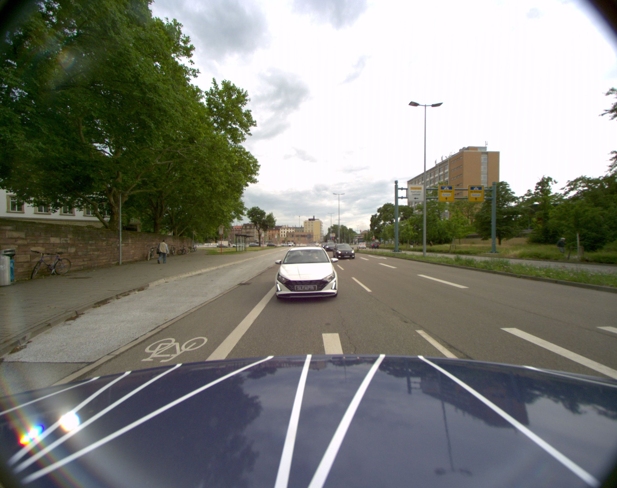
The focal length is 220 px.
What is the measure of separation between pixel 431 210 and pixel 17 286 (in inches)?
2491

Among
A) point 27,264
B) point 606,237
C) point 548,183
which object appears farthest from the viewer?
point 548,183

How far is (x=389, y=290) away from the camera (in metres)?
7.38

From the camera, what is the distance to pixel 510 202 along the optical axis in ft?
116

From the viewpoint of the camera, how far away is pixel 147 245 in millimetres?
17426

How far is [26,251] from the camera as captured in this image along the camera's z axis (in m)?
8.41

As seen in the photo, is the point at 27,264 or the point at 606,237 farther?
the point at 606,237

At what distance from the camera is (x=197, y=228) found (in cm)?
4515

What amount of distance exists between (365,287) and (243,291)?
458 cm

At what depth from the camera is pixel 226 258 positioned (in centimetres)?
2172

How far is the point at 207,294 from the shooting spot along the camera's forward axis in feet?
25.3

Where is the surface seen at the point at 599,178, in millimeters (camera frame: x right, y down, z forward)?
(36606, -8587, 27396)

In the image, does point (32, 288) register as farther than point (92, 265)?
No

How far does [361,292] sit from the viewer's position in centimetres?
722

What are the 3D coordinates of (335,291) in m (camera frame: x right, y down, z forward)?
(0.68, 1.18, 5.71)

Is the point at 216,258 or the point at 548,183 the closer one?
the point at 216,258

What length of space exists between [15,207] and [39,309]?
579 inches

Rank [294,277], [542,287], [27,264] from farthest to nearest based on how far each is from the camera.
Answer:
[27,264], [542,287], [294,277]

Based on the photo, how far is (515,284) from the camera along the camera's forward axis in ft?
25.6

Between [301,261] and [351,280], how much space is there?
8.94ft

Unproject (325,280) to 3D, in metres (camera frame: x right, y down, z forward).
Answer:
(0.42, 0.88, 5.65)

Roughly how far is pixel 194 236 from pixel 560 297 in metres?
52.4

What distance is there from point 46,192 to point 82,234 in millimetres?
4642
